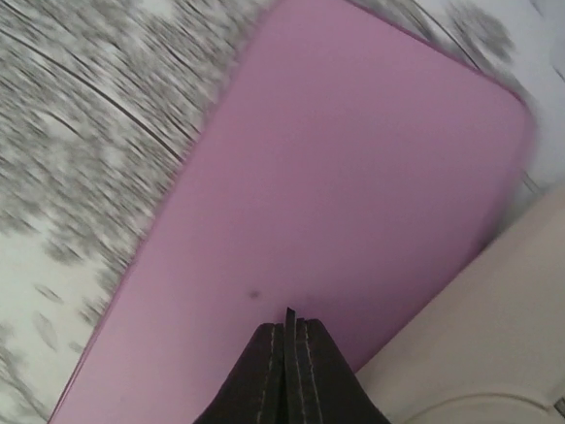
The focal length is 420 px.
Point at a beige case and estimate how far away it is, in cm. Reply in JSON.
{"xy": [559, 324], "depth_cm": 9.6}
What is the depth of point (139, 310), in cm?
10.3
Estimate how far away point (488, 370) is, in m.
0.10
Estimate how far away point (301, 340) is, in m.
0.08
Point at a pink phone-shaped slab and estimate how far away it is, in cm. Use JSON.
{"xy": [330, 212], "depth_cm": 10.1}
